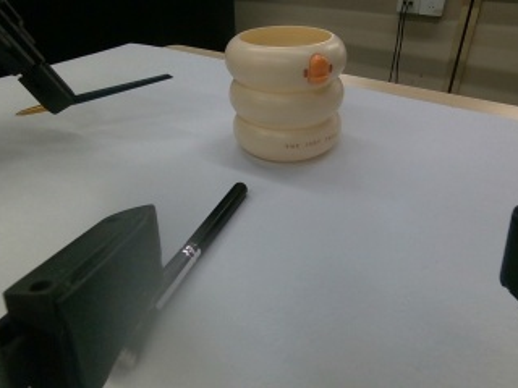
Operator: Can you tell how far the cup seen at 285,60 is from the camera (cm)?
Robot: 25.9 centimetres
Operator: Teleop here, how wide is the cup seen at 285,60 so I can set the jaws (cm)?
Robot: 9.5 centimetres
